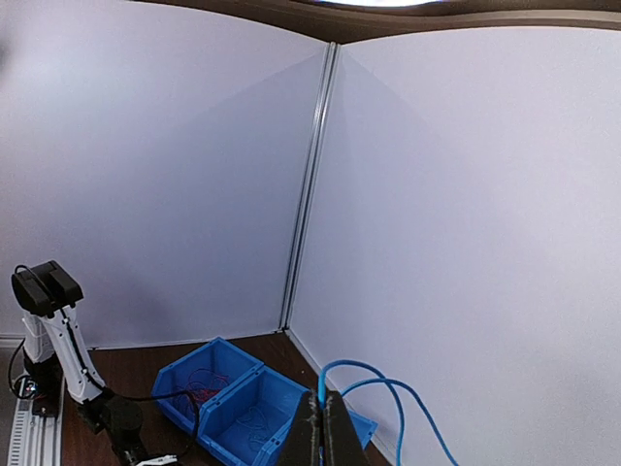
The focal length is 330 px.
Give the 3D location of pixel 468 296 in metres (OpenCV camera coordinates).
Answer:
(0.275, 0.118, 0.542)

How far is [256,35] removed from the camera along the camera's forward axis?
764 mm

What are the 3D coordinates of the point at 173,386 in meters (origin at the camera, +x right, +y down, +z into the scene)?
(-0.339, 0.372, 0.676)

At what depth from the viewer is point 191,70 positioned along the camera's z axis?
0.718 m

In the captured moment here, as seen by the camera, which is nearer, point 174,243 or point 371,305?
point 371,305

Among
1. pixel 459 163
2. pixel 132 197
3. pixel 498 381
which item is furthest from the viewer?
pixel 132 197

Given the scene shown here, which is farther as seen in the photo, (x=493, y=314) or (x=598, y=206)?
(x=493, y=314)

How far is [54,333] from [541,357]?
76.7 cm

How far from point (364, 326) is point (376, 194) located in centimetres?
32.4

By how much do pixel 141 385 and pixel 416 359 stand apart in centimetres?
67.7

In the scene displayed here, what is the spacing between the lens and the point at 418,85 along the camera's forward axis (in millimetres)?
628

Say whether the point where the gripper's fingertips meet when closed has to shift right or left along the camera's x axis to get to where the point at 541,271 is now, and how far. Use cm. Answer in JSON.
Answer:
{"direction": "right", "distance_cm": 34.8}

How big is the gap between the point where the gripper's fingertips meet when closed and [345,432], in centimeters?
2.6

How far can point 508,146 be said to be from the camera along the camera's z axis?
46.4cm

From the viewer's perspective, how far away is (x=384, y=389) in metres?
0.715

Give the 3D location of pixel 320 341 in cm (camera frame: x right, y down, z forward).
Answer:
(1.6, 33.5, 96.4)

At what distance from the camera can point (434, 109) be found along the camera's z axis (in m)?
0.596

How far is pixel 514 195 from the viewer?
18.26 inches

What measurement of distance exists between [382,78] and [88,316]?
1024 millimetres

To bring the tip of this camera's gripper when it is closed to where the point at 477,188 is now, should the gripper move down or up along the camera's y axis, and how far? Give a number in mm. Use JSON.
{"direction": "up", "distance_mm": 128}

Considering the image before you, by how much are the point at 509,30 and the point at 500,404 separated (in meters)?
0.649

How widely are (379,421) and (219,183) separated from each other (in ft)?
2.466

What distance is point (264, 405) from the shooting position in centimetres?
74.9

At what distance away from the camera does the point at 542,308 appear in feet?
1.371

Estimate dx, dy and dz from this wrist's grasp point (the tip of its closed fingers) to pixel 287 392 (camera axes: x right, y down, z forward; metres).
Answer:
(-0.067, 0.328, 0.623)

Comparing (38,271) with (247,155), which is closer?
(38,271)

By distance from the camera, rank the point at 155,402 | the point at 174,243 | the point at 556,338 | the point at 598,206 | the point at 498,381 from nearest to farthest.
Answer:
the point at 598,206 < the point at 556,338 < the point at 498,381 < the point at 155,402 < the point at 174,243
